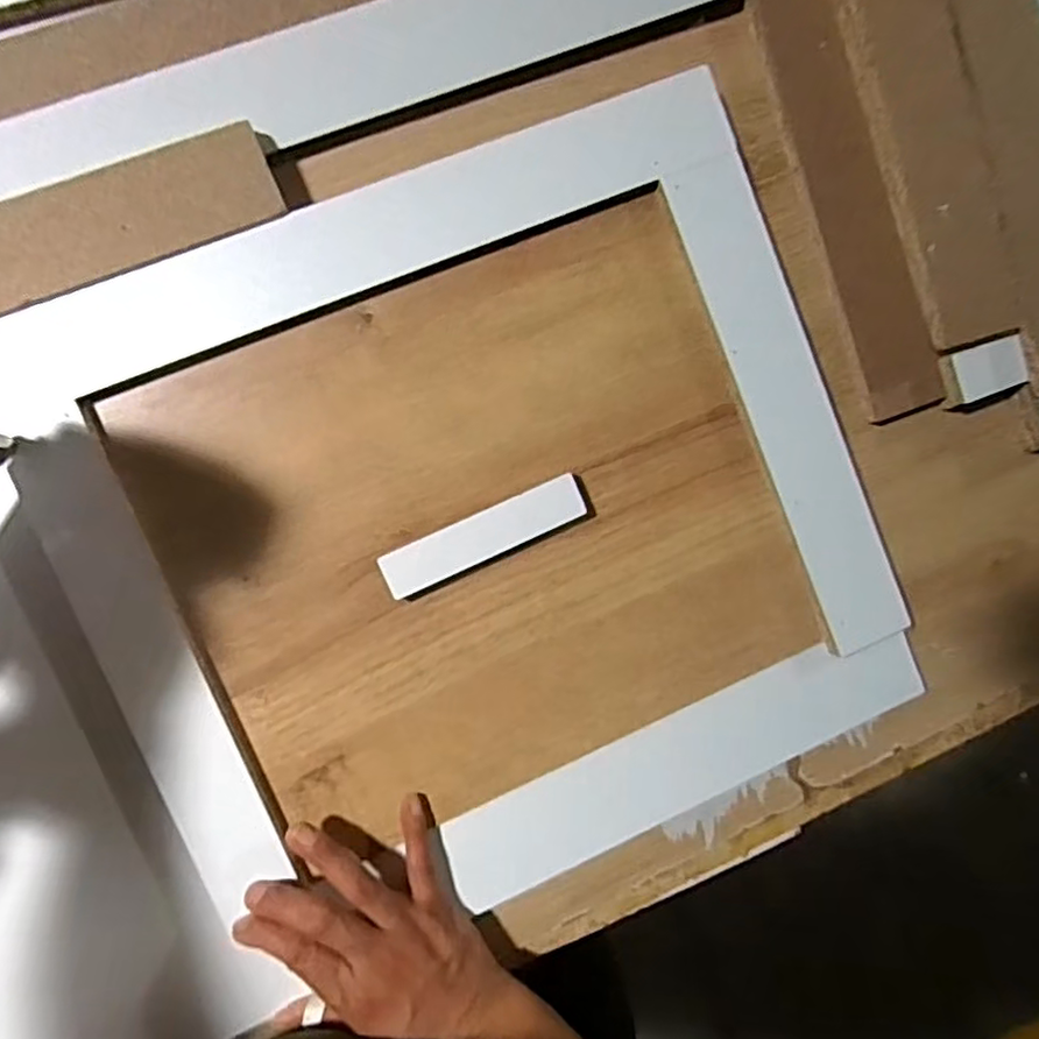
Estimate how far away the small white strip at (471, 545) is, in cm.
39.9
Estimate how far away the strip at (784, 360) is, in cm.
42.0
